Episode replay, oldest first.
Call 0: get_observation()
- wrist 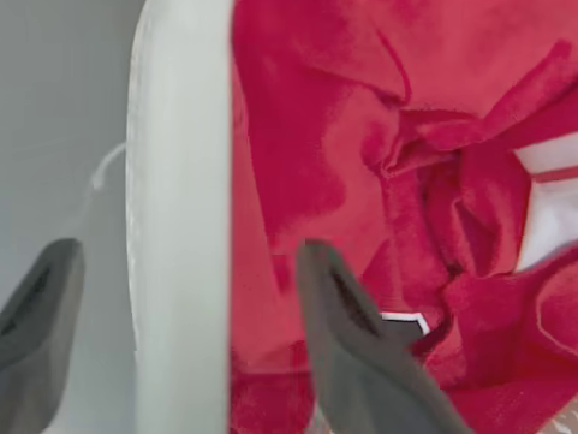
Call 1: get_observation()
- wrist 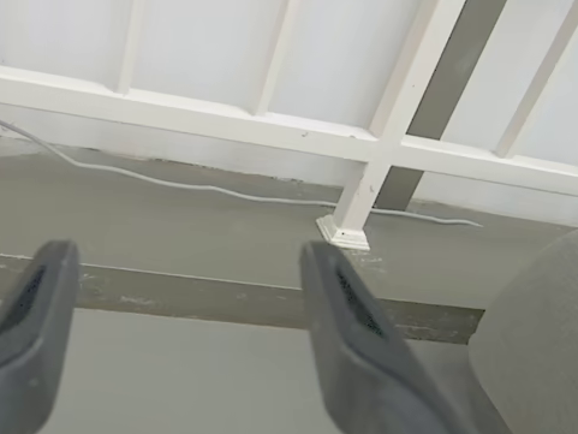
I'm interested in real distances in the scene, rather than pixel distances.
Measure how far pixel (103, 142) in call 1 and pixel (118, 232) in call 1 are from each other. About 28.2 cm, straight-line.
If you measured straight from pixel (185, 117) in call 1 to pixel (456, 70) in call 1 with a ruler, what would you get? 52.3 cm or so.
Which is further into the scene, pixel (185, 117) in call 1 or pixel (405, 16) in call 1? Pixel (405, 16) in call 1 is further away.
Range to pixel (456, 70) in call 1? The camera is 108.2 cm from pixel (456, 70) in call 1.
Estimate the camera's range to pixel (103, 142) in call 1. Estimated at 102.8 cm.
